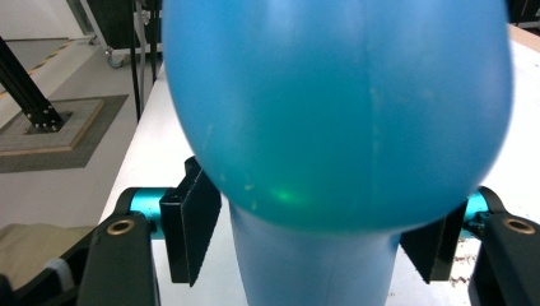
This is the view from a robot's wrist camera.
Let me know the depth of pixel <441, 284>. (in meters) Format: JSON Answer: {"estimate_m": 0.156}
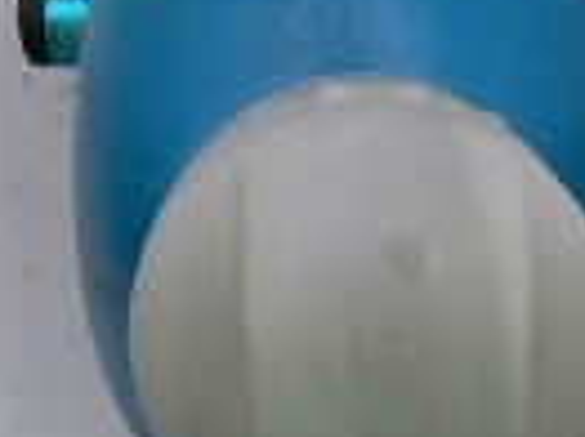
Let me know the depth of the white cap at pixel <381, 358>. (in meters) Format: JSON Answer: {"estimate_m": 0.064}
